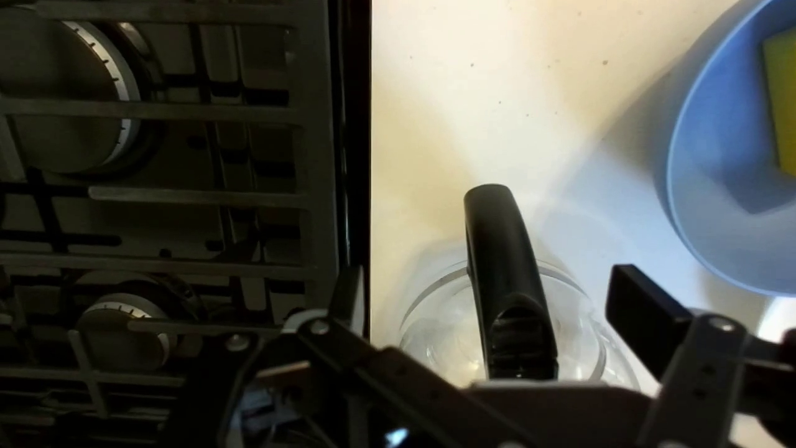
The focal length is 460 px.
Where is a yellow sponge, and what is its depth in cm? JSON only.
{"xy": [775, 69], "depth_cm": 24.4}
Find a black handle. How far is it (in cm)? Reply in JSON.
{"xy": [518, 340], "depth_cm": 18.9}
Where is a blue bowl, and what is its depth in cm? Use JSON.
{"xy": [725, 188], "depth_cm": 28.0}
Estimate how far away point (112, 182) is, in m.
0.33
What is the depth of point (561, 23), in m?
0.25
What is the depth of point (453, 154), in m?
0.29
